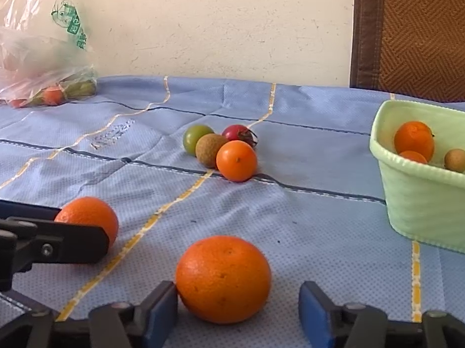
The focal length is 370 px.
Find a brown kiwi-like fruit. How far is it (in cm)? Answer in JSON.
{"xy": [209, 144], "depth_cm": 28.2}
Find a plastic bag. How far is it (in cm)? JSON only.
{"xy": [21, 52], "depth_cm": 45.4}
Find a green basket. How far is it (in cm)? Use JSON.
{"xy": [458, 212], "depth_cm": 17.4}
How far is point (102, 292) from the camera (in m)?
0.17
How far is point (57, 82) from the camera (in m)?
0.50
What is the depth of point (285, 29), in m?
0.45
